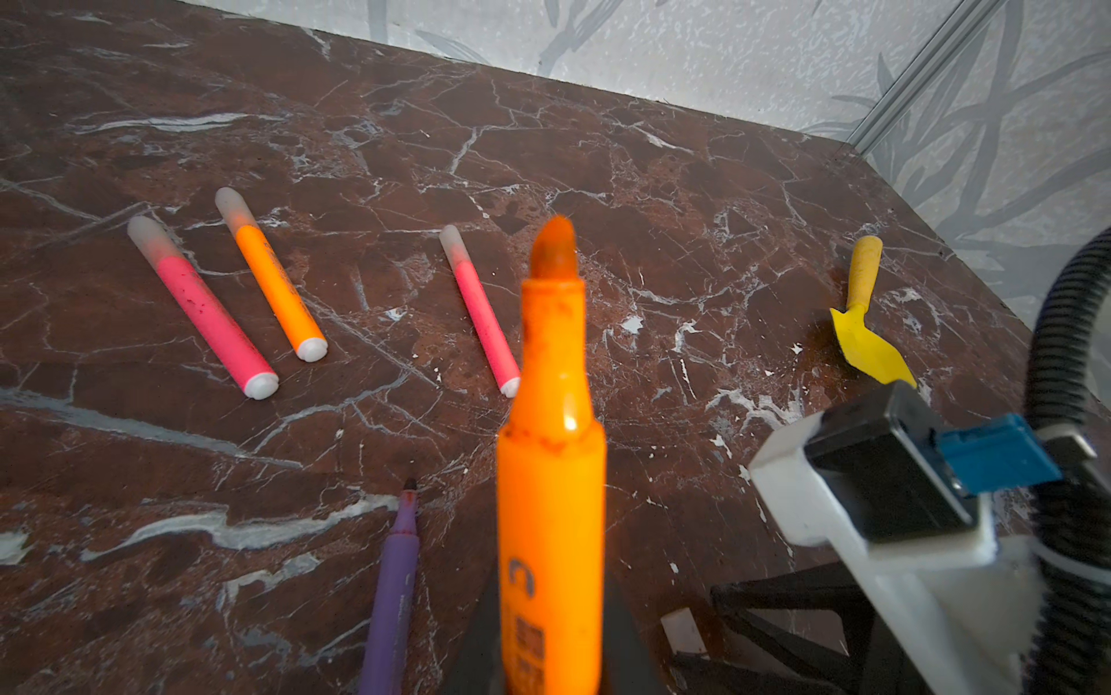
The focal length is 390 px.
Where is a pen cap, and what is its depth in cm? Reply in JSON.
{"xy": [148, 235], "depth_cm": 22.1}
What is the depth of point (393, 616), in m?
0.071
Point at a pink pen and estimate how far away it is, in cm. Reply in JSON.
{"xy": [206, 312], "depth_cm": 20.6}
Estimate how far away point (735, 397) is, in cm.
29.2
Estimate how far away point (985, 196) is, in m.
0.576
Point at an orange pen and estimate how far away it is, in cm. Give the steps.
Pixel: (553, 435)
Opposite edges: (497, 455), (605, 455)
Size in pixels = 605 - 497 = 108 px
Real size ≈ 1.4 cm
Depth = focal length * real size / size in pixels = 390 * 1.4 / 108 = 5.1 cm
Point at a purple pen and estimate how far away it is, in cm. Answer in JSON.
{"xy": [383, 662], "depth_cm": 6.3}
